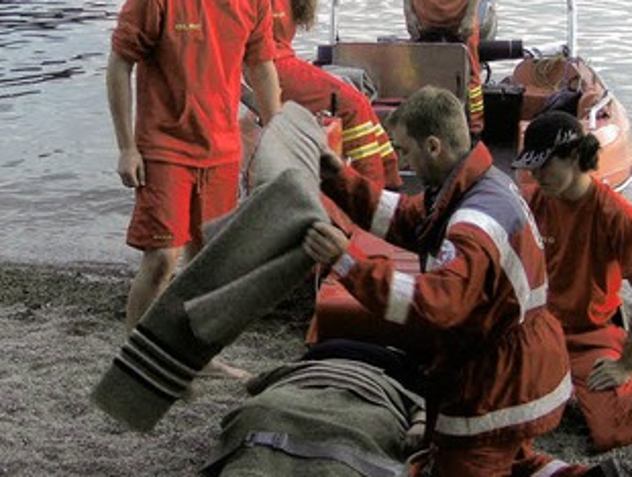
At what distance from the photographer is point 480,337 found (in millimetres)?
3939

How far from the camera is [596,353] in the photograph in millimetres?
4940

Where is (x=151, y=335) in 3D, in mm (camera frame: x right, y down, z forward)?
(-464, 274, 3778)

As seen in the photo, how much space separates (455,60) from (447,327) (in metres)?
4.35

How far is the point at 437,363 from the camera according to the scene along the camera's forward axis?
161 inches

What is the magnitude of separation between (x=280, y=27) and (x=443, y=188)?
3.14 metres

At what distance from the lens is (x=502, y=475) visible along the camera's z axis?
4.07 meters

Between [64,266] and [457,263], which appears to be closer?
[457,263]

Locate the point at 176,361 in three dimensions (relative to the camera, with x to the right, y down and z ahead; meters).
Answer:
(-0.40, 0.35, 3.79)

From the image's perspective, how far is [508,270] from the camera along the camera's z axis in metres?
3.77

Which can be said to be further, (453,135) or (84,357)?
(84,357)

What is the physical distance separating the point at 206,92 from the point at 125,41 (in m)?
0.37

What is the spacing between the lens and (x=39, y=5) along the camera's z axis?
66.7 feet

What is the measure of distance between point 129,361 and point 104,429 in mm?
1181

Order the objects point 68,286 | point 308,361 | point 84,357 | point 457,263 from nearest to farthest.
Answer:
1. point 457,263
2. point 308,361
3. point 84,357
4. point 68,286

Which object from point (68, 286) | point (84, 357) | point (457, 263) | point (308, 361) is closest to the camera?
point (457, 263)

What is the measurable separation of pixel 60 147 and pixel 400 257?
663 cm

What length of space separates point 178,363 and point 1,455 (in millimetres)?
1156

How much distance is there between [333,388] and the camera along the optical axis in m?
4.26

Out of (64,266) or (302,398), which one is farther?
(64,266)

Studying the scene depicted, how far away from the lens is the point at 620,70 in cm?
1477

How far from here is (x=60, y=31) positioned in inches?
709

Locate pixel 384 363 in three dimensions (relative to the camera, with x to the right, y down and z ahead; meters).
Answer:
(0.24, 0.44, 4.69)
